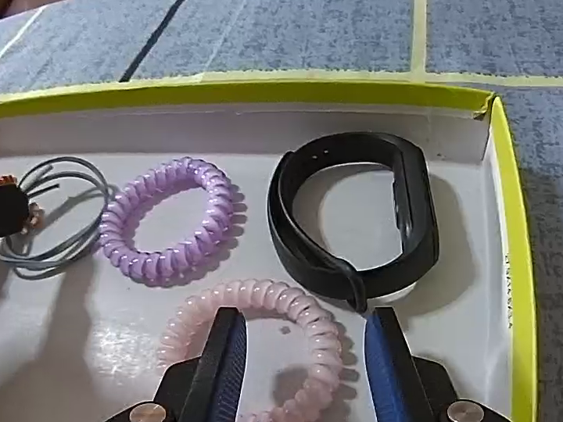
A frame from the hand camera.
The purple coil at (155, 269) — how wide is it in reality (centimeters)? about 5.2 cm
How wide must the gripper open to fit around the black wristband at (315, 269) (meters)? about 0.050 m
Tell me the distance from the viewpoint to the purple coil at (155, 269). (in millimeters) about 157 mm
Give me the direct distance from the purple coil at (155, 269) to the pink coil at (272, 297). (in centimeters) about 4.2 cm
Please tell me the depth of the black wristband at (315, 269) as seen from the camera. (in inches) about 5.4 in
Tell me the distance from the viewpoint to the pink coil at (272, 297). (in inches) about 5.8 in
